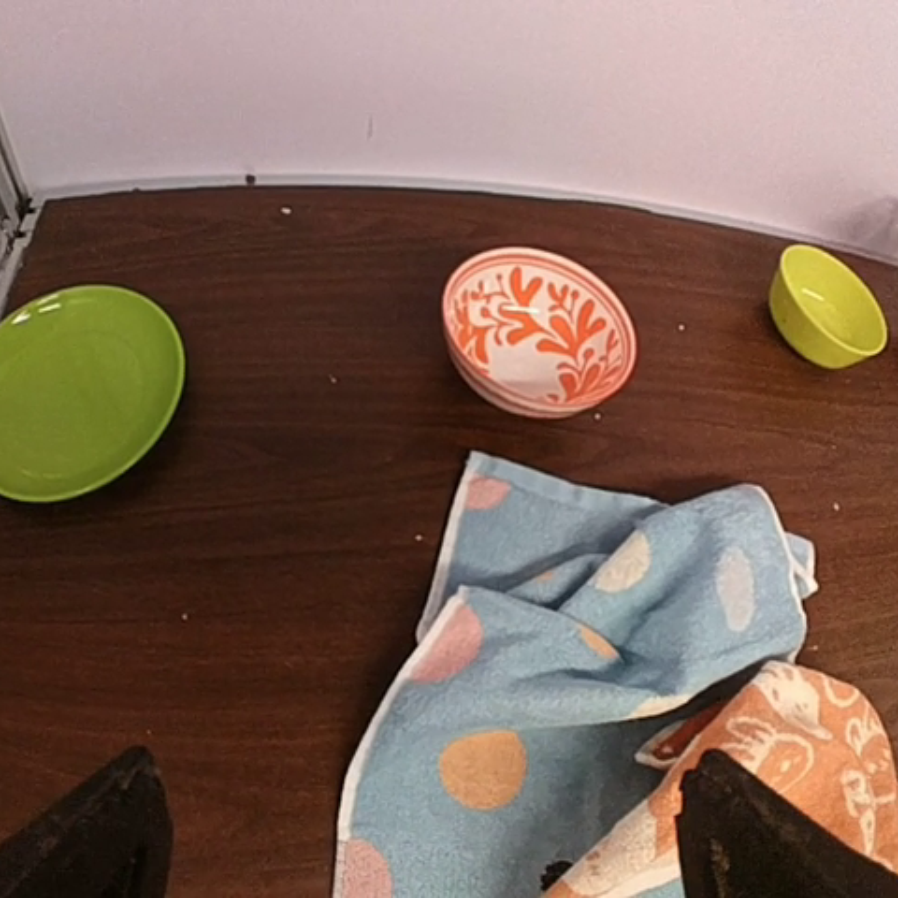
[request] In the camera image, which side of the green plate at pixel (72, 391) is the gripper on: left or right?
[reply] right
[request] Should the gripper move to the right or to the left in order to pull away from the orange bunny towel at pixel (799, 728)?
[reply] left
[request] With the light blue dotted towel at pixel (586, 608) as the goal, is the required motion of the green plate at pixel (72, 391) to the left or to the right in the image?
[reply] right
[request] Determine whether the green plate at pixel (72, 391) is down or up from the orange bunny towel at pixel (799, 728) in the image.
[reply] up
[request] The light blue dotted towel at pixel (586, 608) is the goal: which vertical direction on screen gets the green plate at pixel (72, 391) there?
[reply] down
